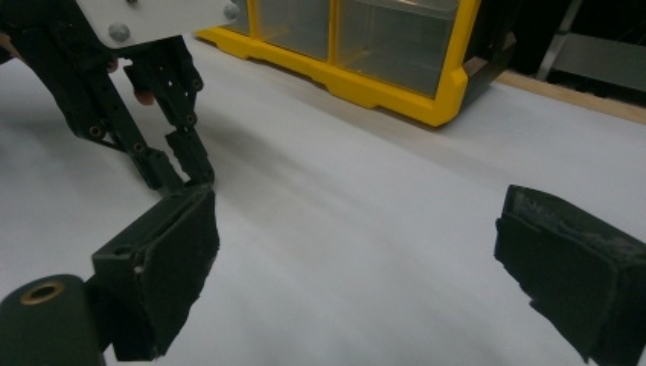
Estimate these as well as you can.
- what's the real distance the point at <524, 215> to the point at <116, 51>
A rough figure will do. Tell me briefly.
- roughly 19 cm
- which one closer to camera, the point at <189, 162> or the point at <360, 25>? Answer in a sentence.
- The point at <189, 162> sits closer.
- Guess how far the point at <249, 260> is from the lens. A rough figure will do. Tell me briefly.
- Somewhere near 19 cm.
